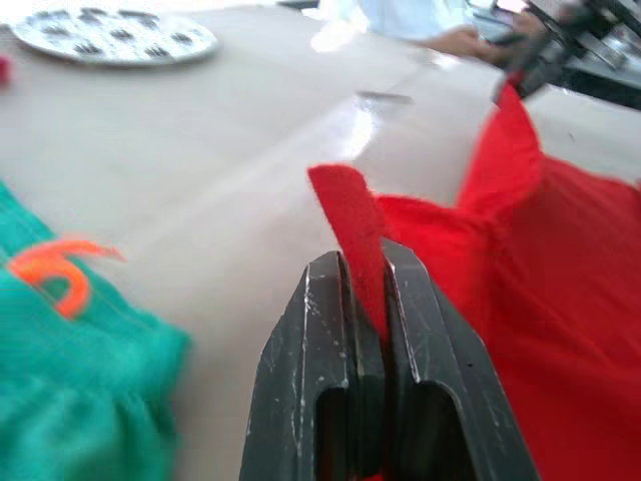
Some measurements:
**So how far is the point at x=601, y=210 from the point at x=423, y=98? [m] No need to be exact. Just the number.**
0.26

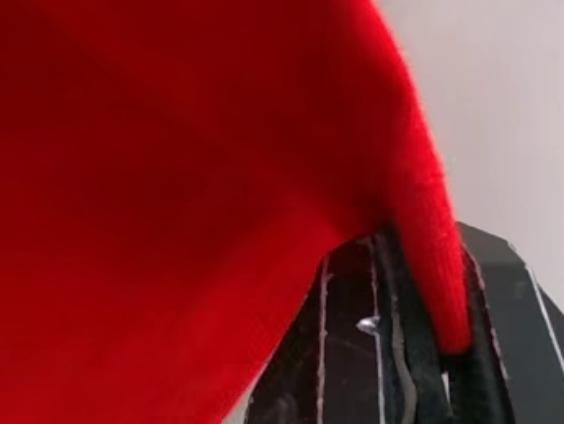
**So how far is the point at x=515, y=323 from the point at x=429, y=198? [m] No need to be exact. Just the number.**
0.02

